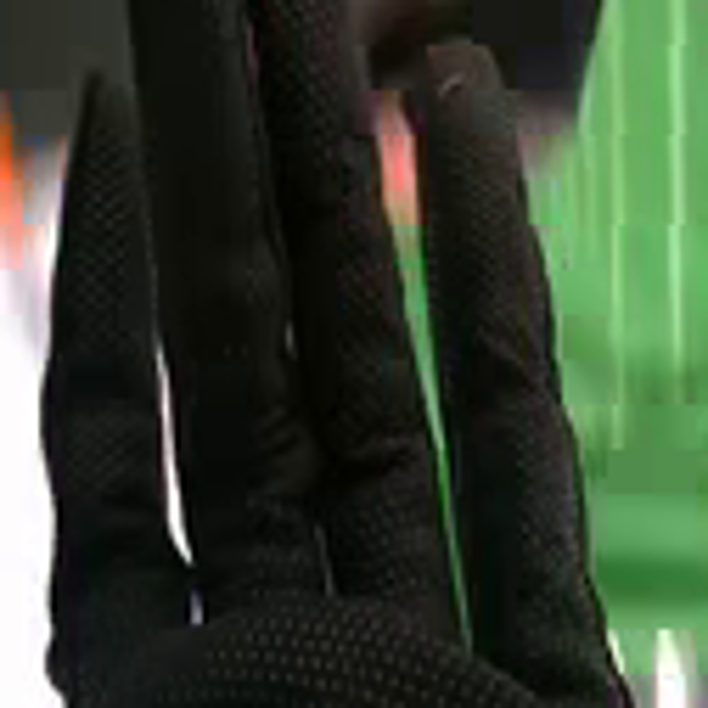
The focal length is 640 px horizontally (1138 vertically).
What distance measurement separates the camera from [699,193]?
4.381ft

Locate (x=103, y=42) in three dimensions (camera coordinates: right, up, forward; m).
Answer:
(-0.111, 0.078, 0.275)

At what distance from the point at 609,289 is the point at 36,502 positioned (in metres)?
1.36

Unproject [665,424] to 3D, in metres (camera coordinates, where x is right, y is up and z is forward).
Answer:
(0.708, -0.089, 1.455)

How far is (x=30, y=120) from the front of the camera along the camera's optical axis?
0.23 meters

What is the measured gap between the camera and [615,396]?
4.771 feet

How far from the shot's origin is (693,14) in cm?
125.8

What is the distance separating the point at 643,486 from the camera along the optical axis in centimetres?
149.0

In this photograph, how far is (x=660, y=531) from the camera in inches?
59.38

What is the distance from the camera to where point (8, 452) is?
217 millimetres

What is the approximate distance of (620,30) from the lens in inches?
50.80

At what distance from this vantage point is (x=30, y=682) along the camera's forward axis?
224 millimetres

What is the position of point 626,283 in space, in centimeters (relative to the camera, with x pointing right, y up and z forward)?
(59.8, 8.8, 140.0)
